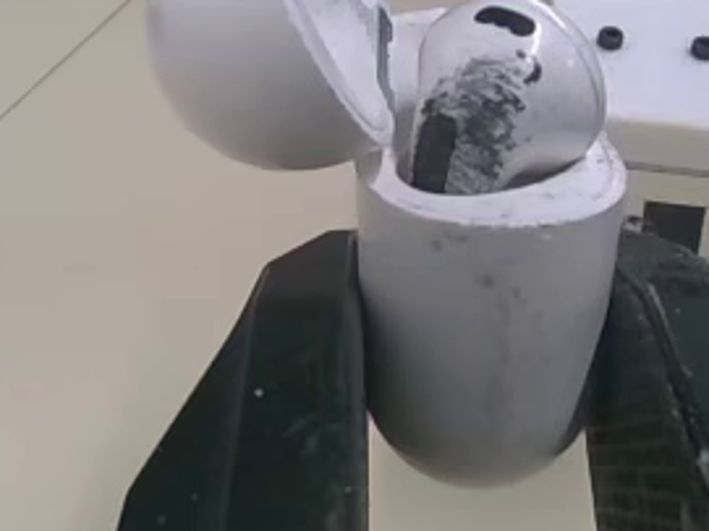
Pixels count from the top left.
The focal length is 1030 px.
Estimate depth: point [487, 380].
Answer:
7.7 cm
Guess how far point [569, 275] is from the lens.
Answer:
7.3 cm
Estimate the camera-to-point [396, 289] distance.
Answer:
7.6 cm
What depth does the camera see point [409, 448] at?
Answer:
8.4 cm
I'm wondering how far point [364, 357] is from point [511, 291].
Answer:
1.5 cm
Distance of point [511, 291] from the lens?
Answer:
7.2 cm
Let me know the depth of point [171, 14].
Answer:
7.1 cm
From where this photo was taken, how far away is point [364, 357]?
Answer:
8.2 cm
